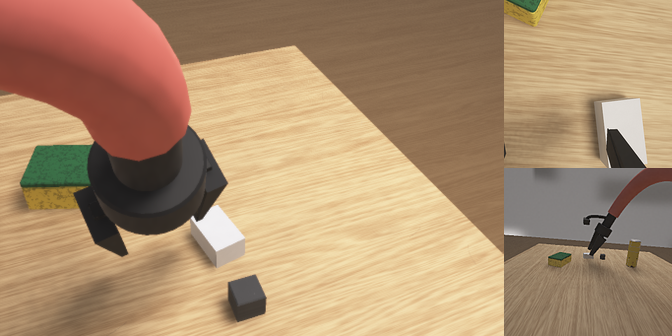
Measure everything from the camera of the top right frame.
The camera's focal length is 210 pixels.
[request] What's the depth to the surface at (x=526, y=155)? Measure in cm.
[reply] I'd estimate 17.8 cm.
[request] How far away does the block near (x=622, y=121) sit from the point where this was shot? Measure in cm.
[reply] Approximately 17.2 cm.
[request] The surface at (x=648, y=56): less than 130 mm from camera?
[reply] no
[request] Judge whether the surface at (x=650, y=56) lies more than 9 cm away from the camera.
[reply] yes
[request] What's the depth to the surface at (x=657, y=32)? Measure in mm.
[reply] Roughly 212 mm from the viewpoint.
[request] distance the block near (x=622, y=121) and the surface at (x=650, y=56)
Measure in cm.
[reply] ~7.6 cm
